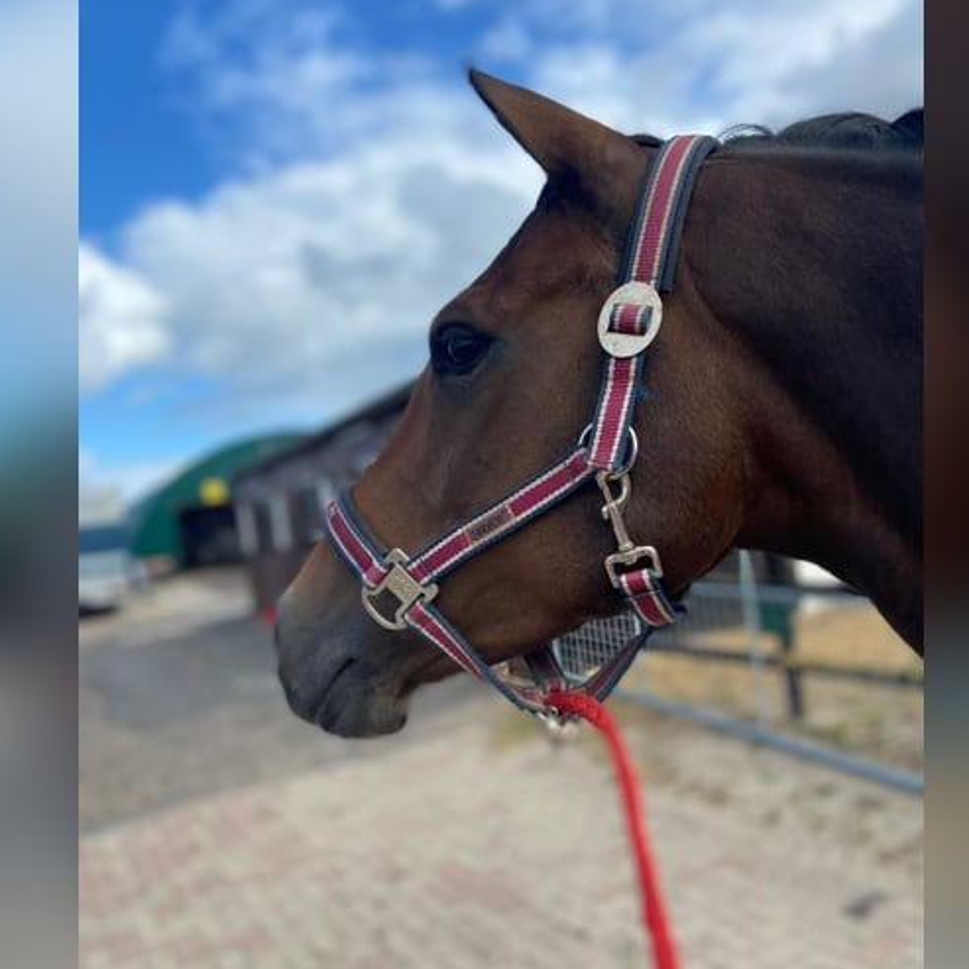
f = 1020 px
What's the camera's distance to the metal fence at (x=763, y=659)? -> About 4044 millimetres
Please compute the straight-line distance between the metal fence at (x=763, y=659) and the brown horse at (x=708, y=409). -> About 3212 millimetres
Along the viewing direction, how far away is the metal buckle at (x=396, y=590)? -> About 1167 millimetres
